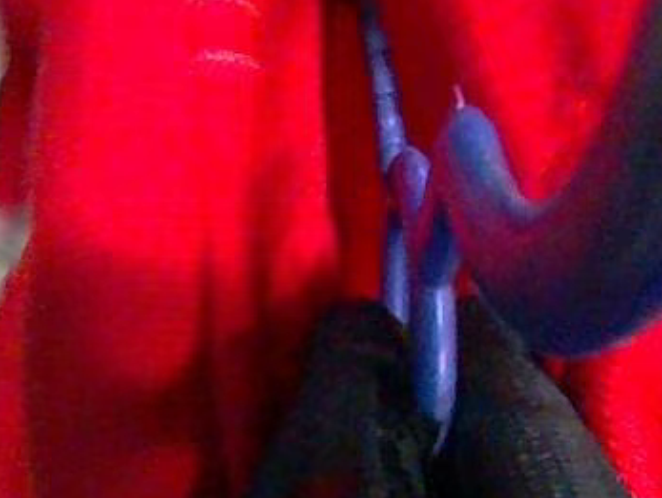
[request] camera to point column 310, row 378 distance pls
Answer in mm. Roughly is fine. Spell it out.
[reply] seventy-three millimetres
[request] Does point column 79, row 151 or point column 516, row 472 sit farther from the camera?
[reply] point column 79, row 151
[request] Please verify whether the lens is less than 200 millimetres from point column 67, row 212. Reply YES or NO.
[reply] YES
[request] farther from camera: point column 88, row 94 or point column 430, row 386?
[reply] point column 88, row 94
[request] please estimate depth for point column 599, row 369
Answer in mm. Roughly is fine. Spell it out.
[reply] eighty millimetres
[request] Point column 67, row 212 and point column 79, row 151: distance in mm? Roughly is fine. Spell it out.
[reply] eight millimetres
